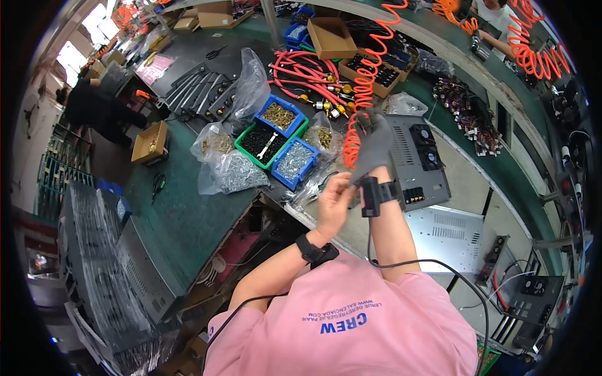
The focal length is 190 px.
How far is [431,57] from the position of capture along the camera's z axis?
2.367 feet

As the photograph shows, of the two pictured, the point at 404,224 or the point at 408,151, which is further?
the point at 408,151

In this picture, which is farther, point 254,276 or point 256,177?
point 256,177

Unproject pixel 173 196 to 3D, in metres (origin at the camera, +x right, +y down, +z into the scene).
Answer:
(-0.583, 0.049, 0.709)

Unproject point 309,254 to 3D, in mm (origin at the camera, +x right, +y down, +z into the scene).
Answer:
(9, 134, 354)

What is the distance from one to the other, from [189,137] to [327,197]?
0.782 m

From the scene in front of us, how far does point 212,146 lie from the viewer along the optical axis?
0.664m

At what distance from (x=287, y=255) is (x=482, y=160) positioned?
0.988 m

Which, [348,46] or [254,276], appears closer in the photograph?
[254,276]

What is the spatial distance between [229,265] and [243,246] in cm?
14.8

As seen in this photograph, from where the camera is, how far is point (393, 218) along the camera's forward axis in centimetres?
32.7

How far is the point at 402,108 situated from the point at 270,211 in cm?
81.9

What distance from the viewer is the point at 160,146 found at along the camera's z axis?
0.691 meters

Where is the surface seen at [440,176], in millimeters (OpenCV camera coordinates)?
(543, -32, 632)

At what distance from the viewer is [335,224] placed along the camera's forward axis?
1.141 ft

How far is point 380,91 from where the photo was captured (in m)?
0.689

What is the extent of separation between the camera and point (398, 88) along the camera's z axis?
2.532 feet

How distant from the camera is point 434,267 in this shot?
56.5 centimetres

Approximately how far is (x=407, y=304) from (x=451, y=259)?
603mm

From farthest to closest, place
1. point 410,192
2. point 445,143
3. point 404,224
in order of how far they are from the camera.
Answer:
point 445,143, point 410,192, point 404,224

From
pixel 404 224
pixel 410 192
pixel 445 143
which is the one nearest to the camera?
pixel 404 224

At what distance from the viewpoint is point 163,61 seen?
1088mm

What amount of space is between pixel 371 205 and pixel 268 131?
0.497 meters
